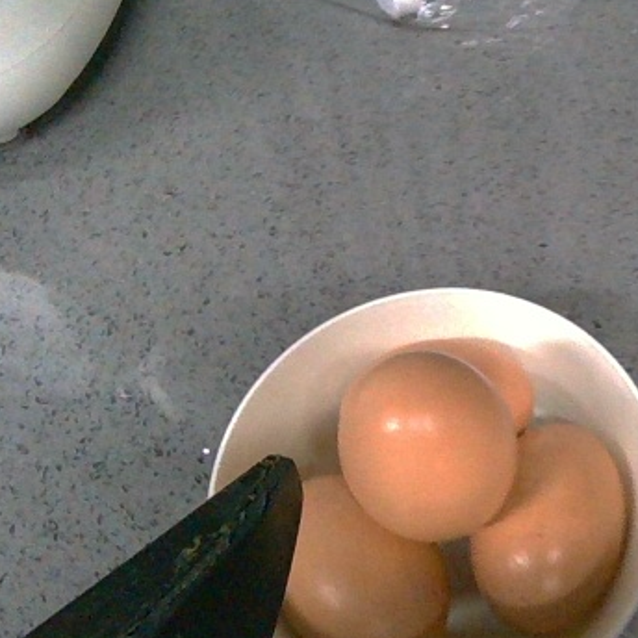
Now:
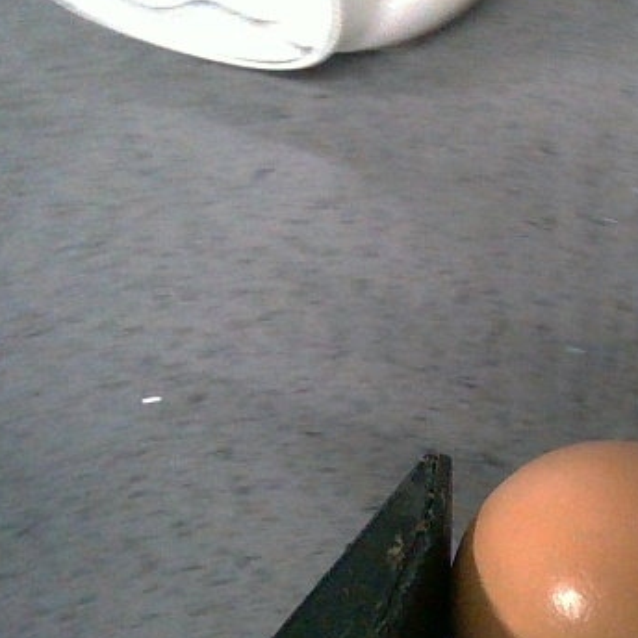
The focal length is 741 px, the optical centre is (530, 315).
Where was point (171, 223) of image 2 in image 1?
out of view
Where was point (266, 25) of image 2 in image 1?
out of view
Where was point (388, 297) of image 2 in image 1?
[36, 352]
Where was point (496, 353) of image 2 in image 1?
[150, 366]
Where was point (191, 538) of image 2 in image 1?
out of view
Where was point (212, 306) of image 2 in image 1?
out of view
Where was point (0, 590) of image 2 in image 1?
out of view
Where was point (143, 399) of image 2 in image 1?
out of view
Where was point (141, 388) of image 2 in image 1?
out of view
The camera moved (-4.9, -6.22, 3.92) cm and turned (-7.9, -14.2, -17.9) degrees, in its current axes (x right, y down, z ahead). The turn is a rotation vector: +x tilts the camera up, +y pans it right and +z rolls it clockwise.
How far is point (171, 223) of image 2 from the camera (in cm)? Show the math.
In image 1: out of view, so can't triangulate
Depth by eye ≈ 26.7 cm
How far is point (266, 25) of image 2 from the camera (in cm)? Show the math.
In image 1: out of view, so can't triangulate
Depth by eye ≈ 24.6 cm
